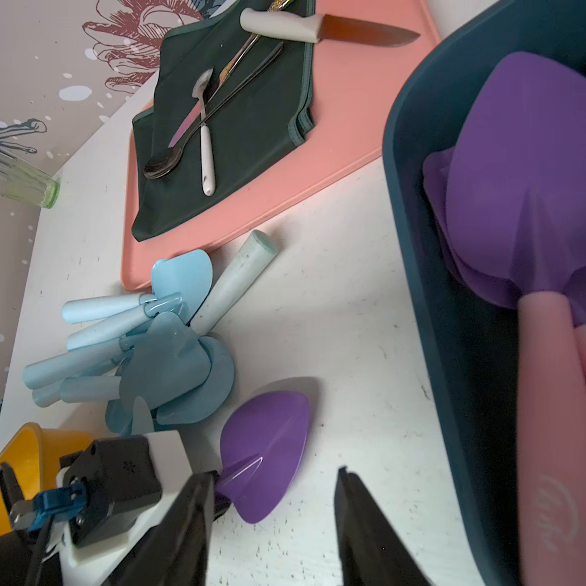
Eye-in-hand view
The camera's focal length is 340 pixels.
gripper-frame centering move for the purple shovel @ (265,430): Left by 4 mm and down by 99 mm
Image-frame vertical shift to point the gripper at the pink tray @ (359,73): Up
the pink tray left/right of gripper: Right
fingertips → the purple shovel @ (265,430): 150 mm
